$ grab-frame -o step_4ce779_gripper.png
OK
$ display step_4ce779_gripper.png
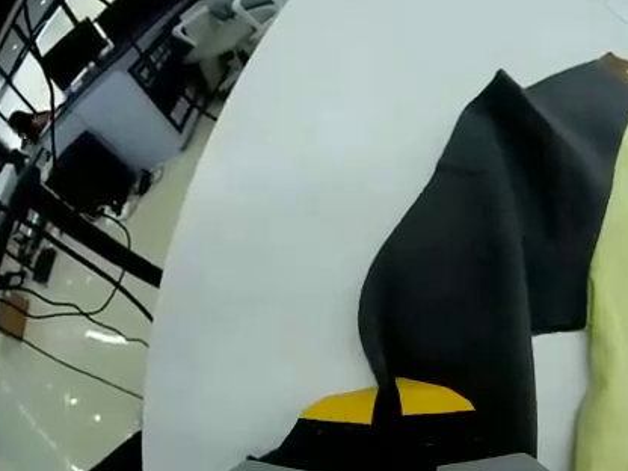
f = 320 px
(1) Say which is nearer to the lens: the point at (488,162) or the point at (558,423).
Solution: the point at (558,423)
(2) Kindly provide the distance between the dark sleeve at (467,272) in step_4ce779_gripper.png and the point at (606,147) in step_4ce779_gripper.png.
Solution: 0.117 m
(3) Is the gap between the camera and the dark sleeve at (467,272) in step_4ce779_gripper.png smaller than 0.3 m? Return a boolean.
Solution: true
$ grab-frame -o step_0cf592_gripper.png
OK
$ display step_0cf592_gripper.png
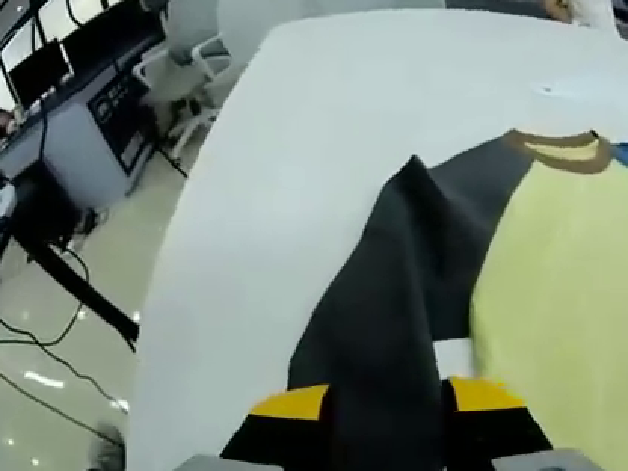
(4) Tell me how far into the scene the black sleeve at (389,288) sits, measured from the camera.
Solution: 0.192 m
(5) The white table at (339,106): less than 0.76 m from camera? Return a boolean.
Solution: true
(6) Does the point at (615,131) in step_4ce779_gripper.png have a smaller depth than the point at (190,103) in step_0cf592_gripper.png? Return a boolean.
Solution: true
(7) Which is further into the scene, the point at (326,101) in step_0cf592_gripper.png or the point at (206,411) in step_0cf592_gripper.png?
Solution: the point at (326,101) in step_0cf592_gripper.png
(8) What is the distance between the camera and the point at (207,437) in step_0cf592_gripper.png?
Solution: 0.166 m
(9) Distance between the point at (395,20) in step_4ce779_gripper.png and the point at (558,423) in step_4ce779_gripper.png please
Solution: 0.358 m
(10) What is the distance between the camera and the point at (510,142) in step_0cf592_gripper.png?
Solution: 0.263 m
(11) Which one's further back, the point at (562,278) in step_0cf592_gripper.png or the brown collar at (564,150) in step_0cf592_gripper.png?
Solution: the brown collar at (564,150) in step_0cf592_gripper.png
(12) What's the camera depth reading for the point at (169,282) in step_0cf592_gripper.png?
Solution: 0.251 m
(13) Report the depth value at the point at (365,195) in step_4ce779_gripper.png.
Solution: 0.172 m
